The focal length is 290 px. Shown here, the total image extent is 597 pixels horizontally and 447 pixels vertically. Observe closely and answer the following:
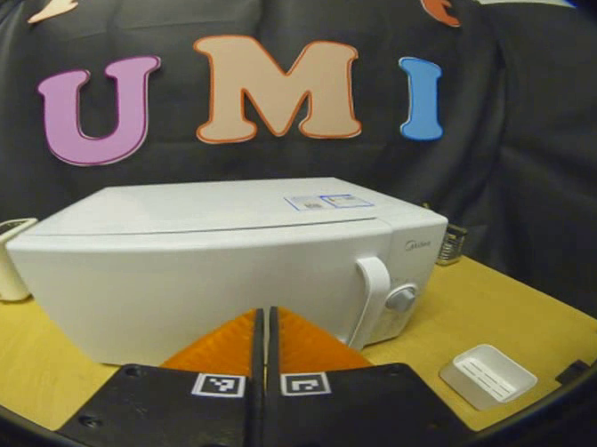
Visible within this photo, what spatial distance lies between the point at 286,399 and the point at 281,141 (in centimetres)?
56.1

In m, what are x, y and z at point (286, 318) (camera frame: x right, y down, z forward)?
(-0.005, 0.054, 0.134)

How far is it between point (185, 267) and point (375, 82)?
62.0cm

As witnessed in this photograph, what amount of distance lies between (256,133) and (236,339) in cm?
51.3

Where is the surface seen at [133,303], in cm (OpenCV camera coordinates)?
(-12.7, 7.5, 19.0)

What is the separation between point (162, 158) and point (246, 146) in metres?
0.177

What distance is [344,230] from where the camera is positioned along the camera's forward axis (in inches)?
8.72

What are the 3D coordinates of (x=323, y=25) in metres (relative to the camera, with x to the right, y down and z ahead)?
(0.074, -0.499, 0.490)

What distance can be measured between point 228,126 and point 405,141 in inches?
16.81

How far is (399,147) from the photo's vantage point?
0.648m

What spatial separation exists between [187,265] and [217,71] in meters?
0.474

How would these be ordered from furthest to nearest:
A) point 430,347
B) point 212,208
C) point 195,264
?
point 430,347 > point 212,208 > point 195,264

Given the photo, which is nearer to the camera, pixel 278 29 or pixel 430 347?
pixel 430 347

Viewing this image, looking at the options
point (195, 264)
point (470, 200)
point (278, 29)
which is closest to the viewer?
point (195, 264)

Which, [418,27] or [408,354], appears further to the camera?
[418,27]

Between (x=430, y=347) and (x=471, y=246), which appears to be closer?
(x=430, y=347)

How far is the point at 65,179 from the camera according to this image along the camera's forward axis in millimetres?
458

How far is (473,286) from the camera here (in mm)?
489

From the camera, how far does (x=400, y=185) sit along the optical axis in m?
0.691

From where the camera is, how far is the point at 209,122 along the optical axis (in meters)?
0.508

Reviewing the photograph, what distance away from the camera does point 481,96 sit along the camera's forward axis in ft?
1.979

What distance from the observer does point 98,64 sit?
38.4cm

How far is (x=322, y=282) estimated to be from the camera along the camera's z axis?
9.15 inches
